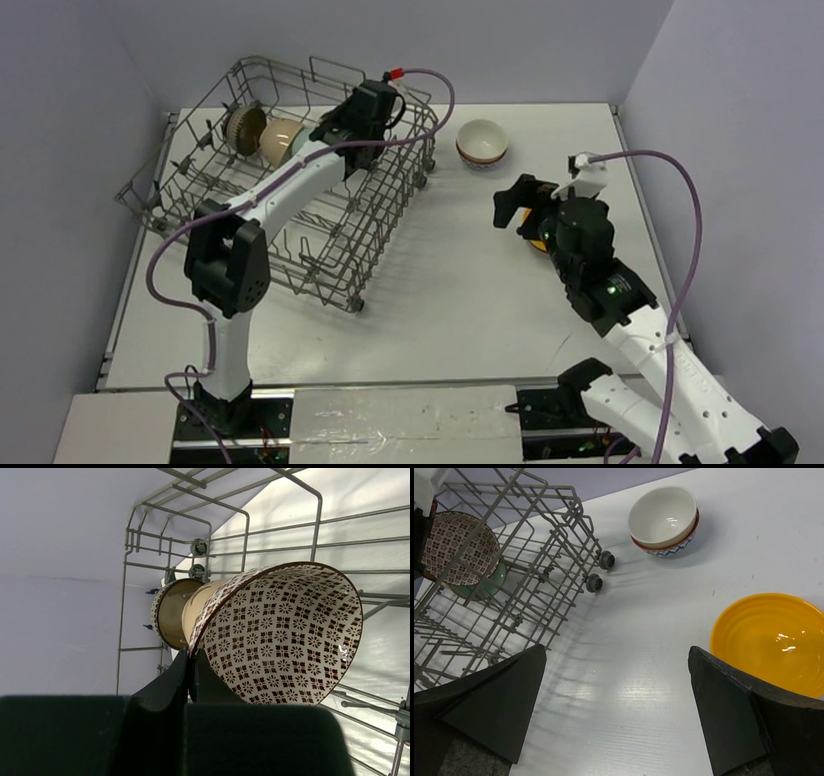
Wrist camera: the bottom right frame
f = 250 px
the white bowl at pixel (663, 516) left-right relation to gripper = right
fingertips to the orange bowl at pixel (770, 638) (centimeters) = 24.8
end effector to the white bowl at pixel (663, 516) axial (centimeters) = 35.4
